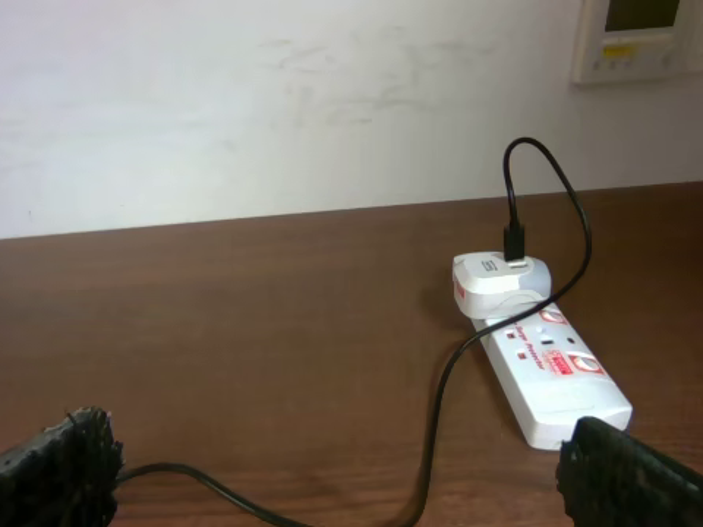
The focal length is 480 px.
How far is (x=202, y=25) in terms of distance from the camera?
507 millimetres

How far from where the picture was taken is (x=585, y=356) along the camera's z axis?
32.3cm

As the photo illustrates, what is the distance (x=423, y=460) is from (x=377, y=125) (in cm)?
40.7

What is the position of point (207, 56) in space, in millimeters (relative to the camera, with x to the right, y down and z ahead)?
(-160, -230, 523)

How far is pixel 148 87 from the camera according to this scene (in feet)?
1.75

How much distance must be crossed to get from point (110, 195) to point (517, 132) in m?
0.52

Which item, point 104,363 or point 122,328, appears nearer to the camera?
point 104,363

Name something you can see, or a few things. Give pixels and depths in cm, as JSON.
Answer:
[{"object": "wall panel", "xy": [649, 35], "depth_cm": 54.0}, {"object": "socket", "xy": [554, 372], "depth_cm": 30.9}]

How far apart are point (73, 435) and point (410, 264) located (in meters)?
0.43

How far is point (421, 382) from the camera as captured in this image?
34.6 centimetres

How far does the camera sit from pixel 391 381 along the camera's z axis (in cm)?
34.9

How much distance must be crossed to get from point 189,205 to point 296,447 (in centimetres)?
39.9

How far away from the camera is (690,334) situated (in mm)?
377

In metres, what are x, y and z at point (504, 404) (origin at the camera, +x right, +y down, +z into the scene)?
(0.103, 0.096, 0.322)

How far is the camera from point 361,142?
0.58 metres

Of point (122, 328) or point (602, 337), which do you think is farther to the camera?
point (122, 328)

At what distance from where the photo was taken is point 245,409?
0.33 m

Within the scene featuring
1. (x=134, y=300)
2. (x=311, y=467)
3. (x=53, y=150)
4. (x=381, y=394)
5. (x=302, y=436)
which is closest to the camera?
(x=311, y=467)
